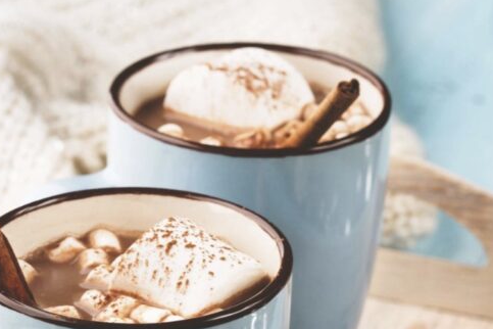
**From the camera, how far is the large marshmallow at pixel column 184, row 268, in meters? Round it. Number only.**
0.51

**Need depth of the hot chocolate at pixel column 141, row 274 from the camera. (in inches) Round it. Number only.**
20

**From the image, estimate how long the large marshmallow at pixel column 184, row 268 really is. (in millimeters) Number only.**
44

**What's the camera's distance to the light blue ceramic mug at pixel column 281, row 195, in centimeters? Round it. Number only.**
57

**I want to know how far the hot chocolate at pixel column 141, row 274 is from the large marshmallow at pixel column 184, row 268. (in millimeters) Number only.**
15

